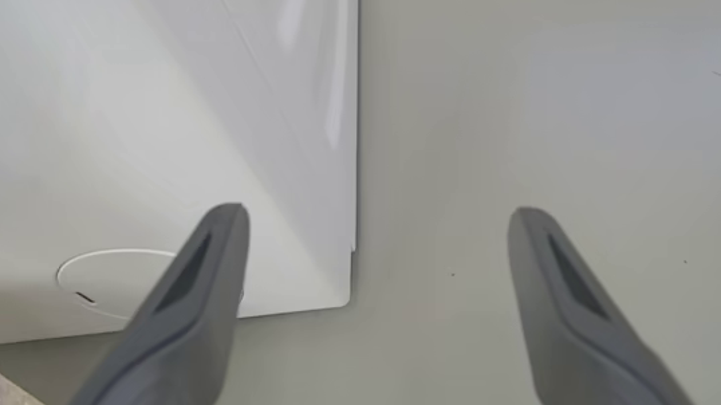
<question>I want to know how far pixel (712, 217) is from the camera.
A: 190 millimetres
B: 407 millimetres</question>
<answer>B</answer>
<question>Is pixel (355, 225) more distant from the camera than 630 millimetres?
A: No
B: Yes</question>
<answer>A</answer>
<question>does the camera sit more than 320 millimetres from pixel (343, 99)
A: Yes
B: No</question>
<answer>A</answer>
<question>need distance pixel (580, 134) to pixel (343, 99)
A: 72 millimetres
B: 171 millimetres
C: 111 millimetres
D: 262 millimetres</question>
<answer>B</answer>
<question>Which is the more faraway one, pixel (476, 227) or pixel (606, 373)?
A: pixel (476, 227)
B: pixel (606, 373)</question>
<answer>A</answer>
